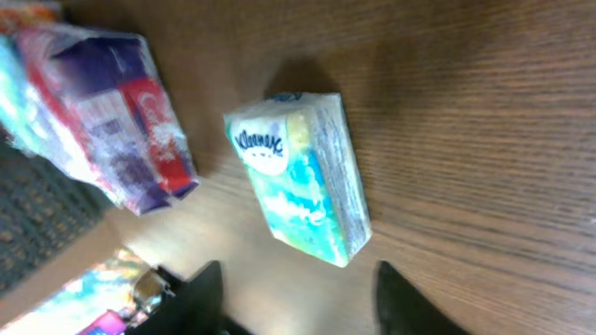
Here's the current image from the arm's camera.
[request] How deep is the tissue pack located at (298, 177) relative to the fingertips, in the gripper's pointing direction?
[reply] 36 mm
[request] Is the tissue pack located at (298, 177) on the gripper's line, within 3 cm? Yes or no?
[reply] yes
